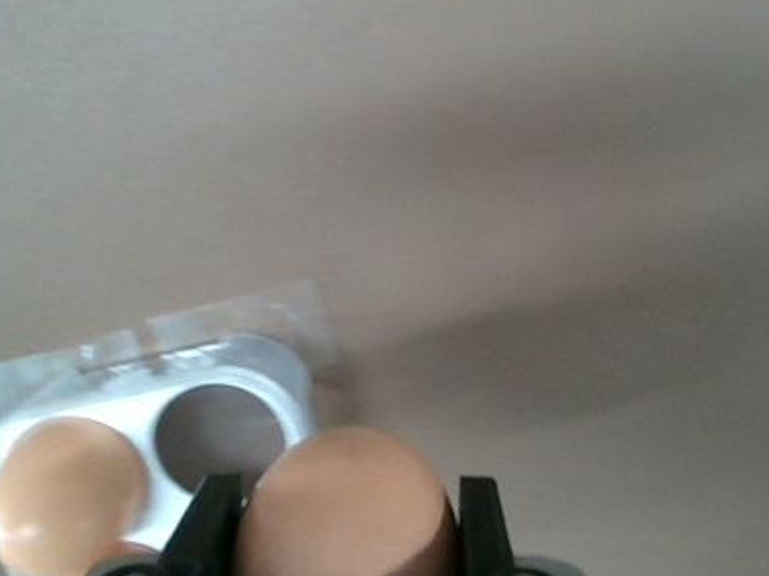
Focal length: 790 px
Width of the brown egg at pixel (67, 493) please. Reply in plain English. I'd say 39mm.
